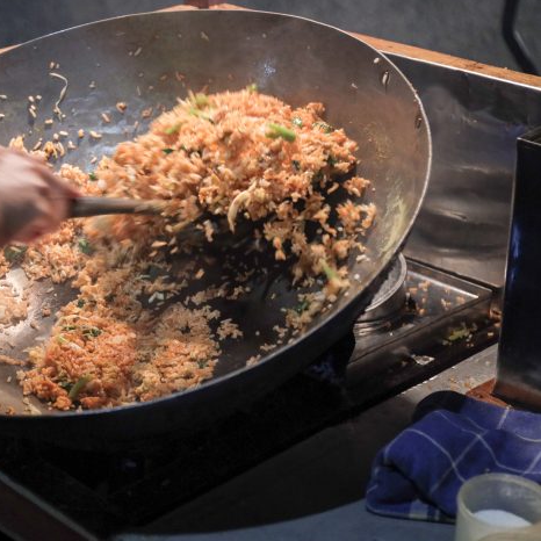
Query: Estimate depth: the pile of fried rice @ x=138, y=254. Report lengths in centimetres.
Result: 160.3 cm.
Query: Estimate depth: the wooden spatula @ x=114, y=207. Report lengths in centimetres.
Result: 146.1 cm.
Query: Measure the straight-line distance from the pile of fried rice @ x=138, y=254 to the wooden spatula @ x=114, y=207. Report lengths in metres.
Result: 0.152 m.
